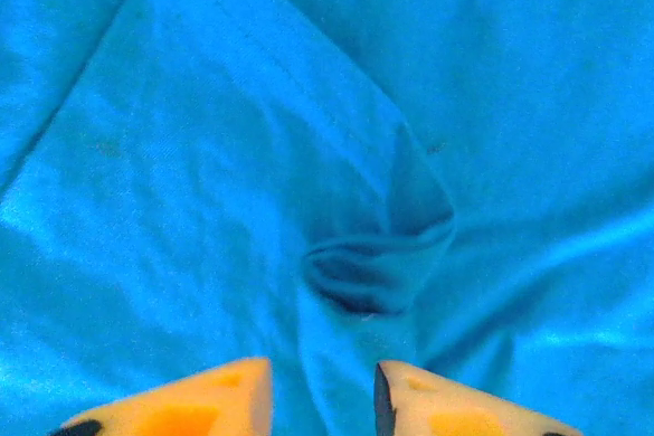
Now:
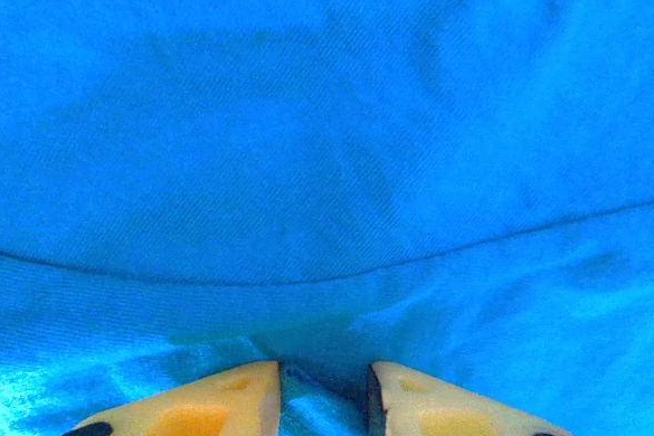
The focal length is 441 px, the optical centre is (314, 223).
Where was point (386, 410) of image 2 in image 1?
on the gripper
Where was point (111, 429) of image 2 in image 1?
on the gripper
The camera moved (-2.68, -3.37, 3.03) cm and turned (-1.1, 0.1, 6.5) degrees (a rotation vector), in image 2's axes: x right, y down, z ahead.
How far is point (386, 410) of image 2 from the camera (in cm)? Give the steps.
In image 1: it moves with the camera, so can't triangulate
Estimated depth ≈ 7.0 cm
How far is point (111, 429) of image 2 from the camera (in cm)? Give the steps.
In image 1: it moves with the camera, so can't triangulate
Estimated depth ≈ 6.5 cm
